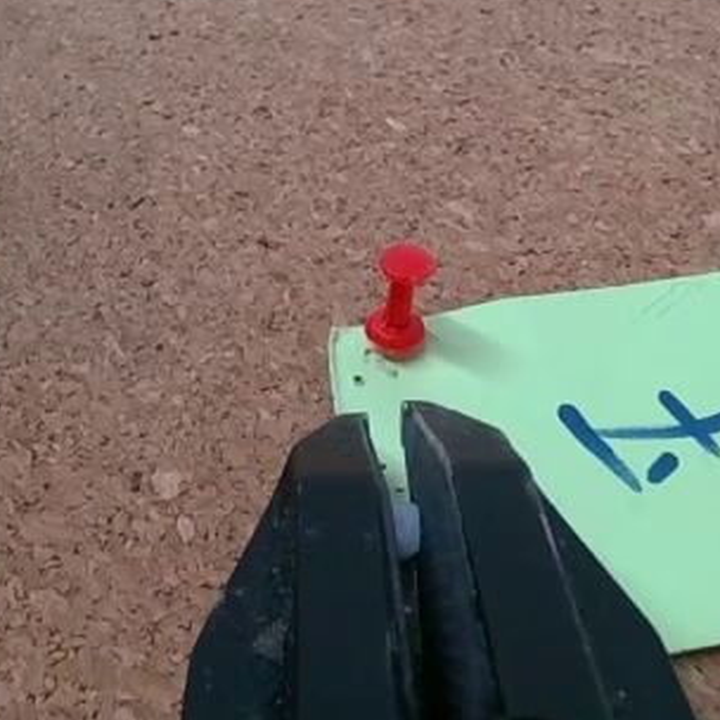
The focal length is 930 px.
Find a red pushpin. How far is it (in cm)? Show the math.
Position in the image: (396, 299)
Edges: (390, 356), (409, 241)
Size in the image = √((409 - 390)² + (356 - 241)²) = 117 px
Real size ≈ 1.5 cm
Distance = focal length · real size / size in the image = 930 · 1.5 / 117 = 11.9 cm
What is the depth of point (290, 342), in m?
0.125
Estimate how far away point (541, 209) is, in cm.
13.7
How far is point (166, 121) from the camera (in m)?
0.165
